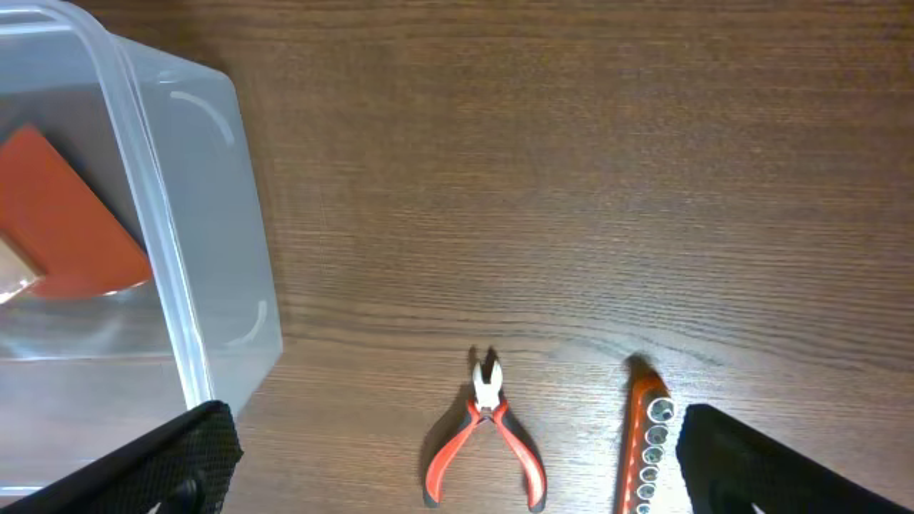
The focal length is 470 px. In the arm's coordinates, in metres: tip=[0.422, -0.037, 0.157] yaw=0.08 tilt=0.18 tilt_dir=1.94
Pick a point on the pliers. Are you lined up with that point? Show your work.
Pliers: at (487, 407)
Spot straight below the gripper: (470, 242)
Error right in the picture ≈ 0.012 m
Error up in the picture ≈ -0.100 m
Picture right, in the arm's axes = (cos(yaw), sin(yaw)) = (cos(0.08), sin(0.08)) = (0.997, 0.080)
Picture up, in the arm's axes = (-sin(yaw), cos(yaw)) = (-0.080, 0.997)
Move = error right × picture right + error up × picture up = 0.012 × (0.997, 0.080) + (-0.100) × (-0.080, 0.997) = (0.020, -0.099) m
Goal = tip + move = (0.422, -0.037) + (0.020, -0.099) = (0.442, -0.136) m
Distance to move = √(0.020² + (-0.099)²) = 0.101 m
Lined up (within 0.02 m)? 0.101 ≥ 0.02, so no
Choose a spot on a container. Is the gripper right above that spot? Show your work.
Container: at (116, 359)
Spot straight below the gripper: (470, 242)
Error right in the picture ≈ -0.224 m
Error up in the picture ≈ -0.082 m
Picture right, in the arm's axes = (cos(yaw), sin(yaw)) = (cos(0.08), sin(0.08)) = (0.997, 0.080)
Picture up, in the arm's axes = (-sin(yaw), cos(yaw)) = (-0.080, 0.997)
Move = error right × picture right + error up × picture up = -0.224 × (0.997, 0.080) + (-0.082) × (-0.080, 0.997) = (-0.217, -0.100) m
Goal = tip + move = (0.422, -0.037) + (-0.217, -0.100) = (0.205, -0.137) m
Distance to move = √((-0.217)² + (-0.100)²) = 0.239 m
Lined up (within 0.02 m)? 0.239 ≥ 0.02, so no
